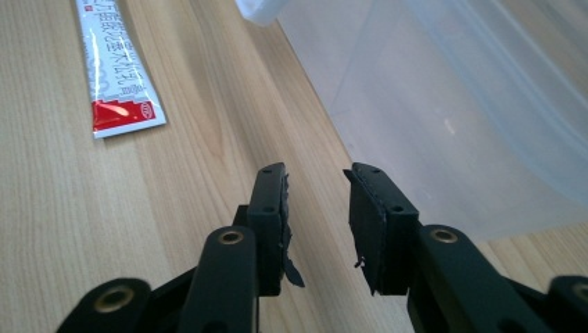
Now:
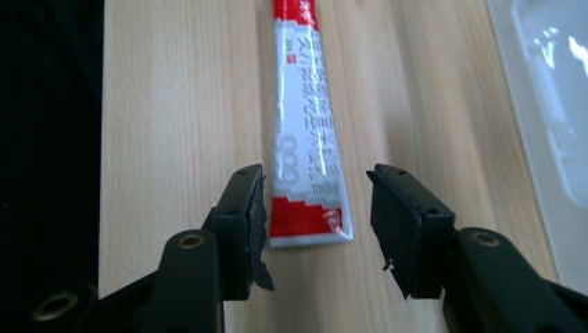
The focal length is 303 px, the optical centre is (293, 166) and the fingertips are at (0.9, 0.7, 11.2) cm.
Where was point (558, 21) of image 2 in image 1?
out of view
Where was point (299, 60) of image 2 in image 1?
[95, 9]
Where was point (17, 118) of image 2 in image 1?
out of view
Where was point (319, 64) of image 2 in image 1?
[113, 9]
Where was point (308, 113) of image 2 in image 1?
[108, 41]
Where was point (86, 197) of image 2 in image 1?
out of view
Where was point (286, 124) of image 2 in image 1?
[91, 50]
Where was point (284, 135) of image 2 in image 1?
[92, 58]
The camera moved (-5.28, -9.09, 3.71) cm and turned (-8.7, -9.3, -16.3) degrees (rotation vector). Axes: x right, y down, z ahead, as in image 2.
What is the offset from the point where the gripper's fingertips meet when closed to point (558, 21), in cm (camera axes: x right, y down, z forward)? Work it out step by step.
In image 1: out of view, so can't triangulate
Depth by eye: about 15.7 cm
Right of the camera = (x - centre x) * depth / focal length = (558 - 293) * 15.7 / 303 = 13.7 cm
Down from the camera = (y - centre y) * depth / focal length = (21 - 166) * 15.7 / 303 = -7.5 cm
Offset = (right, down, depth) - fingertips = (13.7, -7.5, 15.7) - (0.9, 0.7, 11.2) = (12.8, -8.2, 4.5) cm
Would the fingertips close on that exact spot? no
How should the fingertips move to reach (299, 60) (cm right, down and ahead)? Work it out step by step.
In image 1: (95, 9)
Lens distortion: small
Corrected for the turn = (95, 9) rotated by (8.7, 9.3, 16.3) degrees = (200, -84)
Shift in y = -84 - 60 = -144 px
Pixels from centre = -84 - 166 = -250 px
Depth = (focal length * move down - pixels from centre * move ahead) / shift = (303 * (-9.09) - (-250) * 3.71) / (-144) = (-2754.27 - (-927.5)) / (-144) = -1826.77 / (-144) = 12.7 cm
Right of the camera = (x - centre x) * depth / focal length = (299 - 293) * 12.7 / 303 = 0.3 cm
Down from the camera = (y - centre y) * depth / focal length = (60 - 166) * 12.7 / 303 = -4.4 cm
Offset = (right, down, depth) - fingertips = (0.3, -4.4, 12.7) - (0.9, 0.7, 11.2) = (-0.6, -5.1, 1.5) cm
Would the fingertips close on that exact spot? no
